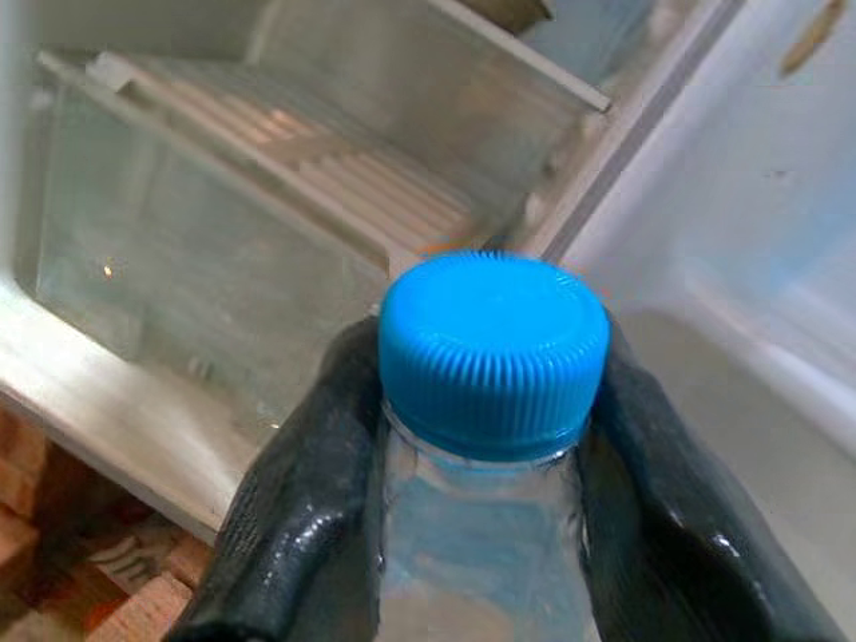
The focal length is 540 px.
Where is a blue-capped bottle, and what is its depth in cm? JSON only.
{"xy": [495, 340], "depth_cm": 6.4}
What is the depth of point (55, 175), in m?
0.432
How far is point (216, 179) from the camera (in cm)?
39.6
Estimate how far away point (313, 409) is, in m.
0.067
